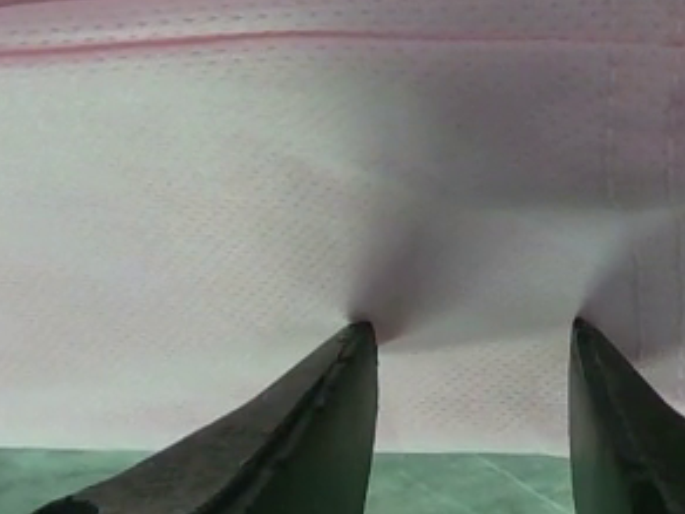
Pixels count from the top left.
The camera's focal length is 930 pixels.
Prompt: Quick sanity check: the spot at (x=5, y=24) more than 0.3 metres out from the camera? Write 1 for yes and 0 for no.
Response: 0

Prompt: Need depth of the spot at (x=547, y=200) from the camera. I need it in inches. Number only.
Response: 4.9

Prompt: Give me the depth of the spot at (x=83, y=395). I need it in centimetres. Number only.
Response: 20.0

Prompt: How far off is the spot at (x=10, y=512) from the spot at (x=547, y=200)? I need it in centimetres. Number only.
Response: 22.0

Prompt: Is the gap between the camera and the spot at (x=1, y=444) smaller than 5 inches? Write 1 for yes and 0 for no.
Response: 0

